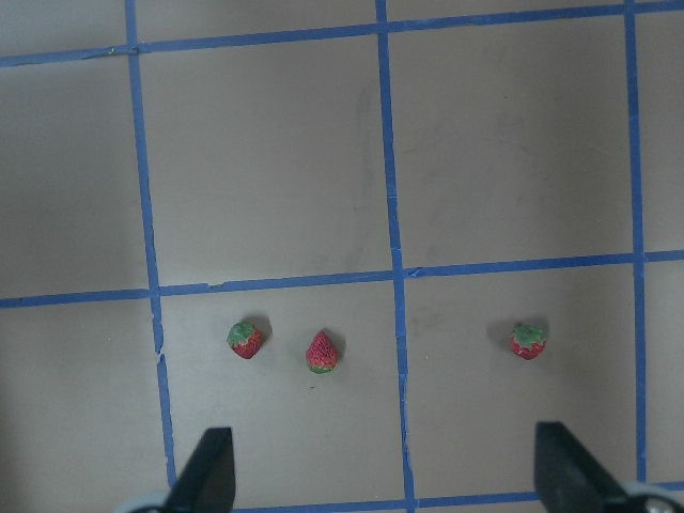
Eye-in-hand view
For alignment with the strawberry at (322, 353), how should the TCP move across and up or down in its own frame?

left 3.6 centimetres and down 6.5 centimetres

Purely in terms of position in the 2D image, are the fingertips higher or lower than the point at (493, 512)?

higher

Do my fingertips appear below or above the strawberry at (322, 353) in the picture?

below

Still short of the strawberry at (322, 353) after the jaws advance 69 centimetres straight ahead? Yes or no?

no

